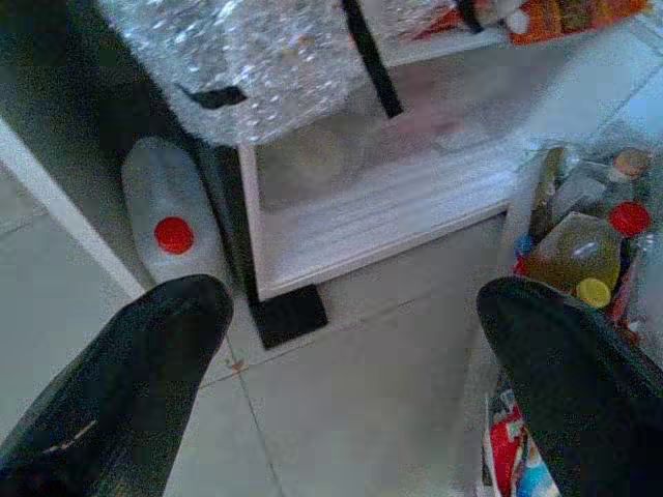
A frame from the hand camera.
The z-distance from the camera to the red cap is 499 millimetres.
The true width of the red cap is 42 millimetres.
